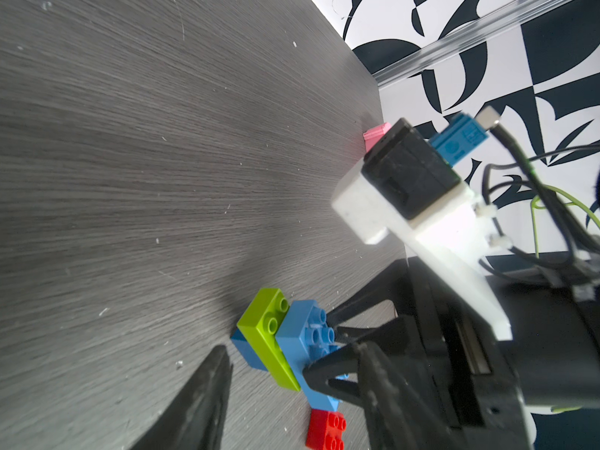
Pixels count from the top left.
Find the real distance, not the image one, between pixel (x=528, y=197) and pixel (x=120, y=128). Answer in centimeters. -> Just about 71.8 cm.
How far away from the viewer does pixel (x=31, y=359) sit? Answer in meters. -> 0.102 m, roughly.
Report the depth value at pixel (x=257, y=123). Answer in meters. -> It's roughly 0.242 m from the lens.
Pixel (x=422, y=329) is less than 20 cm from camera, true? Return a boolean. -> true
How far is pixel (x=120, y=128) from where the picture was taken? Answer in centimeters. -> Looks like 14.1 cm.
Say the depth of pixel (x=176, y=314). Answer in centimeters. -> 15.4 cm from the camera.
